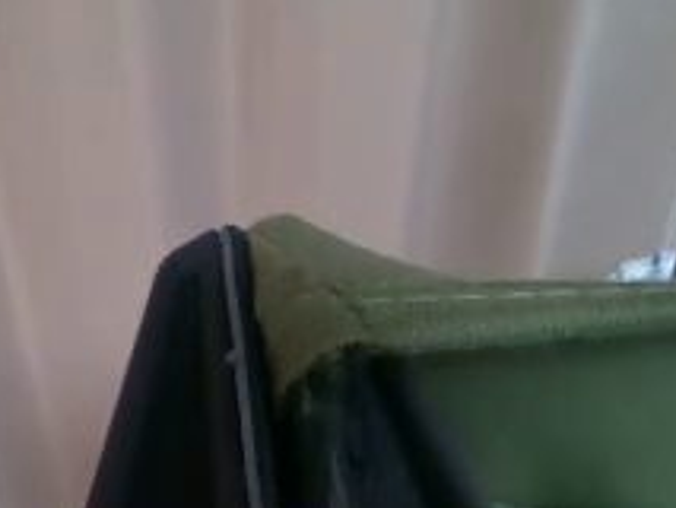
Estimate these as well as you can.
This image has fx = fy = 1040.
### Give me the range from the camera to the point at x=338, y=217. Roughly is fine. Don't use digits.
eighty-seven centimetres

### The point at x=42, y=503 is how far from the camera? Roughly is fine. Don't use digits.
ninety-one centimetres

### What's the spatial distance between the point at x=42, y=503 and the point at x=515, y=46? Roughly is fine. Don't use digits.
fifty-seven centimetres

